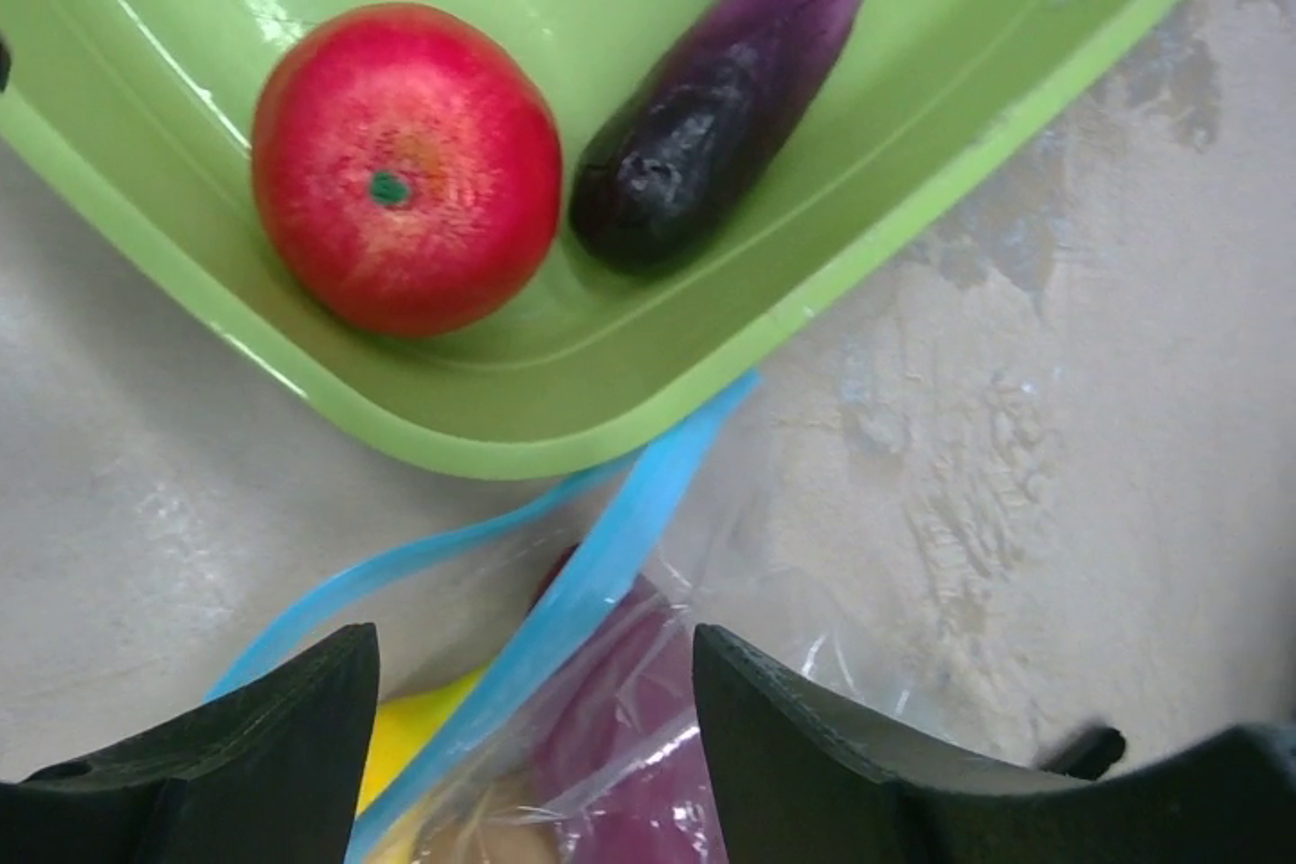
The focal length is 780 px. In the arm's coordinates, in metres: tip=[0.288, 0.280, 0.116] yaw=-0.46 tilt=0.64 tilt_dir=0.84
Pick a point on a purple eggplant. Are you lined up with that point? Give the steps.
Purple eggplant: at (708, 126)
Spot straight below the gripper: (531, 628)
Offset right in the image ≈ 0.059 m
Offset up in the image ≈ 0.111 m
Image right, in the arm's axes = (cos(yaw), sin(yaw)) = (cos(-0.46), sin(-0.46)) = (0.896, -0.444)
Image up, in the arm's axes = (-sin(yaw), cos(yaw)) = (0.444, 0.896)
Move = offset right × image right + offset up × image up = 0.059 × (0.896, -0.444) + 0.111 × (0.444, 0.896) = (0.102, 0.073) m
Target = tip + move = (0.288, 0.280) + (0.102, 0.073) = (0.390, 0.353) m
Distance to move = √(0.102² + 0.073²) = 0.125 m
Lined up (within 0.02 m)? 0.125 ≥ 0.02, so no
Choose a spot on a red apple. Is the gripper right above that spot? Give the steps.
Red apple: at (405, 171)
Spot straight below the gripper: (531, 628)
Offset right in the image ≈ -0.020 m
Offset up in the image ≈ 0.090 m
Image right, in the arm's axes = (cos(yaw), sin(yaw)) = (cos(-0.46), sin(-0.46)) = (0.896, -0.444)
Image up, in the arm's axes = (-sin(yaw), cos(yaw)) = (0.444, 0.896)
Move = offset right × image right + offset up × image up = -0.020 × (0.896, -0.444) + 0.090 × (0.444, 0.896) = (0.022, 0.090) m
Target = tip + move = (0.288, 0.280) + (0.022, 0.090) = (0.310, 0.370) m
Distance to move = √(0.022² + 0.090²) = 0.093 m
Lined up (within 0.02 m)? 0.093 ≥ 0.02, so no
